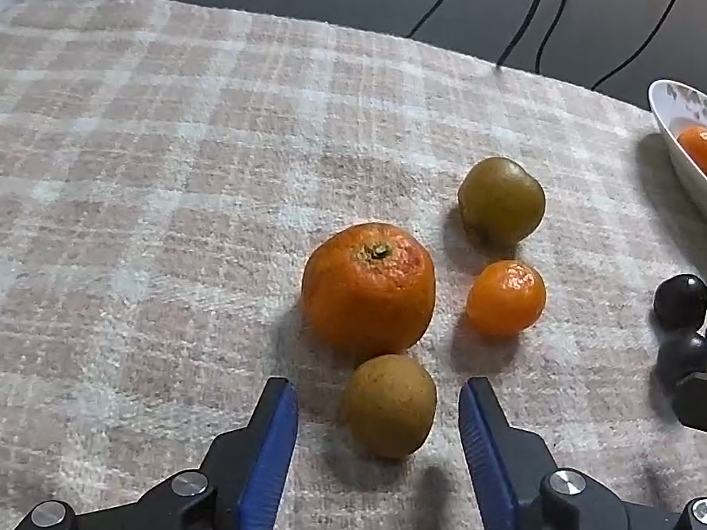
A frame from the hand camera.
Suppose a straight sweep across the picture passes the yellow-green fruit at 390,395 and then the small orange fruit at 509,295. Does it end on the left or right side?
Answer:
Right
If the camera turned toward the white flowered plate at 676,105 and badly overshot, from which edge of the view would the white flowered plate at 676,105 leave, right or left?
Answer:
Left
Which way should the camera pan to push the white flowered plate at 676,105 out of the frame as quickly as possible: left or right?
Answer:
Left
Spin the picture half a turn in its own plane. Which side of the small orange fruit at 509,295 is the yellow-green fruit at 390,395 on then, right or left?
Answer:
Right
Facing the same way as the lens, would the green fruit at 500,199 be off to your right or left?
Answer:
Right
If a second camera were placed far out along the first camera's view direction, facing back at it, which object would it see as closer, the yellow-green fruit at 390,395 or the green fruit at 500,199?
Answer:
The green fruit
